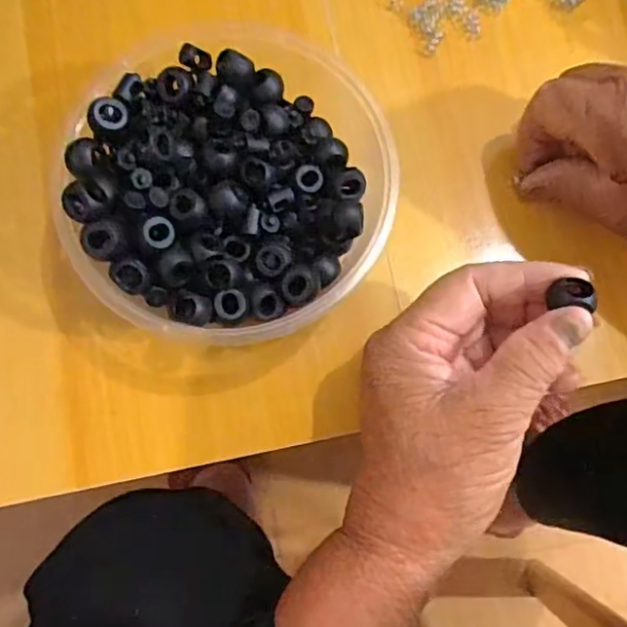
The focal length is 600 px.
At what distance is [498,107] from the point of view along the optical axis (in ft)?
1.065

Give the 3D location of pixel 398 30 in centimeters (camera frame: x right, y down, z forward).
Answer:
(4.7, -15.7, 33.5)

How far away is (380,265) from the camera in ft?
1.005

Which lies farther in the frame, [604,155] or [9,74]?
[9,74]

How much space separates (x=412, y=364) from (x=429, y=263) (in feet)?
0.298

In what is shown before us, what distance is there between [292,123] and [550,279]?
137mm

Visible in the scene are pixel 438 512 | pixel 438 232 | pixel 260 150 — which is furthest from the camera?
pixel 438 232

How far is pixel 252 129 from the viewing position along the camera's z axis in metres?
0.276

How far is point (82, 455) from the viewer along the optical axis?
0.927 feet

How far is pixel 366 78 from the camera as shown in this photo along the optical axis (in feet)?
1.089

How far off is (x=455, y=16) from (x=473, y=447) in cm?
24.7

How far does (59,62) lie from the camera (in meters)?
0.327

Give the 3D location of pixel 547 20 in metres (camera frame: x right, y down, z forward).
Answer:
(0.132, -0.164, 0.339)

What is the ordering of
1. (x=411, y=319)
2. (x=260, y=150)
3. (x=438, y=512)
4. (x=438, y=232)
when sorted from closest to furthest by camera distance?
(x=438, y=512)
(x=411, y=319)
(x=260, y=150)
(x=438, y=232)

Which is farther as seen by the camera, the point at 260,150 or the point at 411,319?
the point at 260,150

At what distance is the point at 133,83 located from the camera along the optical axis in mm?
264

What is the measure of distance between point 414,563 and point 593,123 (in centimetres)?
19.3

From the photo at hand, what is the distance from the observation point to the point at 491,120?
1.060 ft

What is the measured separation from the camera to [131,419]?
286mm

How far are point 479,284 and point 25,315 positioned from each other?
0.217 m

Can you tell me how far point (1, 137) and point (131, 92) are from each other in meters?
0.099

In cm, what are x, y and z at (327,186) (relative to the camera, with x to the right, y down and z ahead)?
(0.7, -6.1, 28.8)
